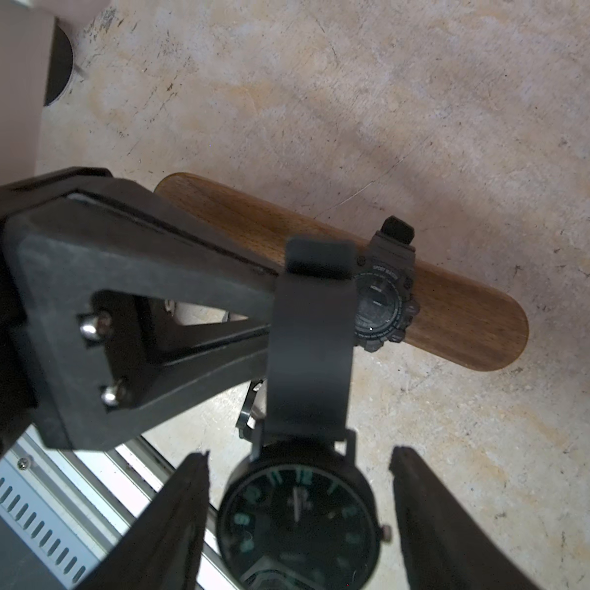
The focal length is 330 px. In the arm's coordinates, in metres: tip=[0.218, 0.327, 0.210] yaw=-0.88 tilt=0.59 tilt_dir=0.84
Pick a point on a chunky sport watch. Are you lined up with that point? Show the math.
Chunky sport watch: pixel (381, 306)
Going straight down, the gripper lands at: (298, 478)
Offset right in the image ≈ 0.039 m
Offset up in the image ≈ 0.053 m
Image right, in the arm's axes = (cos(yaw), sin(yaw)) = (cos(-0.88), sin(-0.88)) = (0.637, -0.771)
Image up, in the arm's axes = (-sin(yaw), cos(yaw)) = (0.771, 0.637)
Move = offset right × image right + offset up × image up = 0.039 × (0.637, -0.771) + 0.053 × (0.771, 0.637) = (0.066, 0.004) m
Goal = tip + move = (0.218, 0.327) + (0.066, 0.004) = (0.284, 0.331) m
Distance to move = √(0.066² + 0.004²) = 0.066 m
Lined up (within 0.02 m)? 0.066 ≥ 0.02, so no
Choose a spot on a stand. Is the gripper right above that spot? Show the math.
Stand: pixel (459, 316)
Going straight down, the gripper lands at: (298, 478)
Offset right in the image ≈ 0.088 m
Offset up in the image ≈ 0.049 m
Image right, in the arm's axes = (cos(yaw), sin(yaw)) = (cos(-0.88), sin(-0.88)) = (0.637, -0.771)
Image up, in the arm's axes = (-sin(yaw), cos(yaw)) = (0.771, 0.637)
Move = offset right × image right + offset up × image up = 0.088 × (0.637, -0.771) + 0.049 × (0.771, 0.637) = (0.094, -0.037) m
Goal = tip + move = (0.218, 0.327) + (0.094, -0.037) = (0.312, 0.290) m
Distance to move = √(0.094² + (-0.037)²) = 0.101 m
Lined up (within 0.02 m)? 0.101 ≥ 0.02, so no
